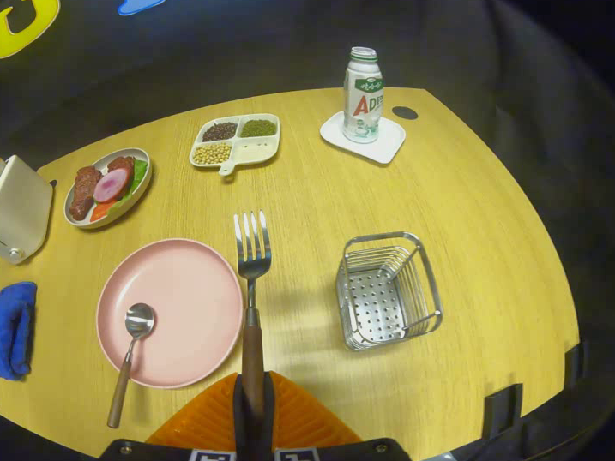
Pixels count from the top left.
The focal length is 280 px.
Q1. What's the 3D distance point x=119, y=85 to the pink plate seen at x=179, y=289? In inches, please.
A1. around 21.1 in

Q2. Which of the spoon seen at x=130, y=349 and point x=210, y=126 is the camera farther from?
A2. point x=210, y=126

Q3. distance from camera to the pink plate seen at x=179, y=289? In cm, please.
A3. around 29.5 cm

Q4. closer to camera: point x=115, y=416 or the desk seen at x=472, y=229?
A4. point x=115, y=416

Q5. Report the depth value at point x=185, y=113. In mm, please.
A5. around 537 mm

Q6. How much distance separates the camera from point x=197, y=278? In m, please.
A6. around 0.303 m

